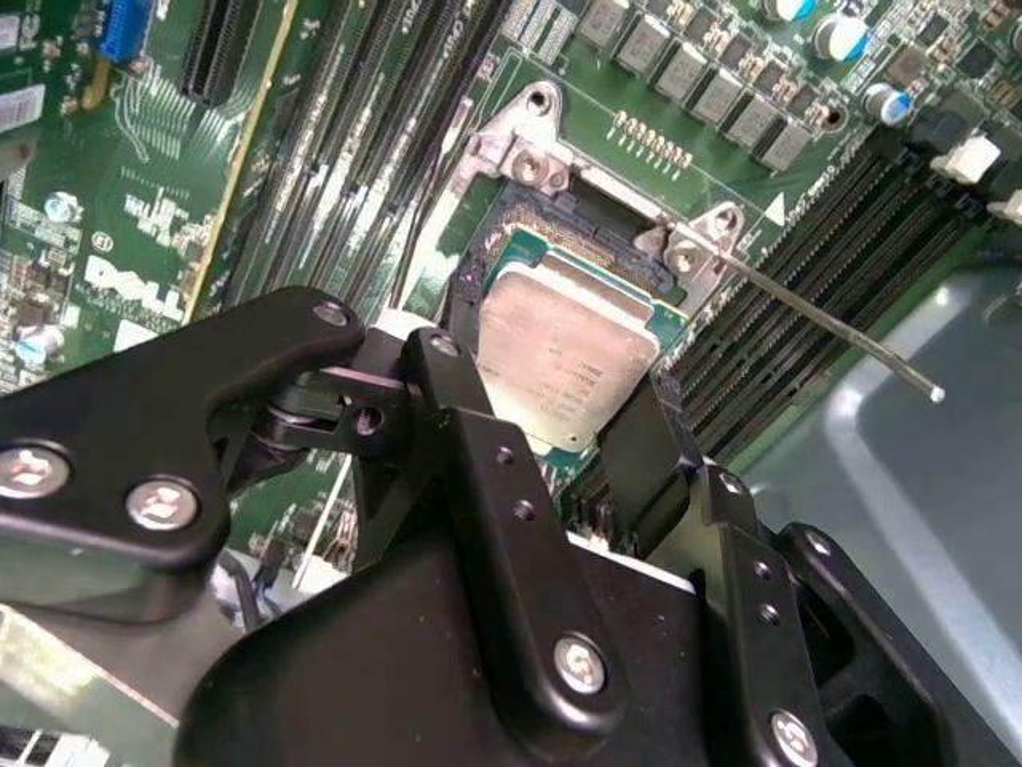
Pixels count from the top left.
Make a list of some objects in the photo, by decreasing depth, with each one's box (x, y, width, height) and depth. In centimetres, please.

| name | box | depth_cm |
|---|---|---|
| silver capacitor | [13, 324, 52, 42] | 17.8 |
| white plastic connector | [294, 556, 53, 38] | 16.5 |
| black memory slot | [262, 0, 156, 292] | 16.2 |
| green computer motherboard | [0, 0, 1022, 556] | 15.5 |
| gray metal panel | [743, 270, 279, 489] | 15.4 |
| metal CPU socket | [477, 251, 184, 201] | 14.7 |
| black memory slot | [225, 2, 144, 305] | 14.4 |
| white plastic connector | [988, 189, 34, 36] | 14.4 |
| silver capacitor | [864, 83, 49, 43] | 13.9 |
| black memory slot | [345, 0, 169, 305] | 13.7 |
| white plastic connector | [931, 136, 70, 49] | 13.5 |
| black memory slot | [182, 0, 81, 107] | 13.2 |

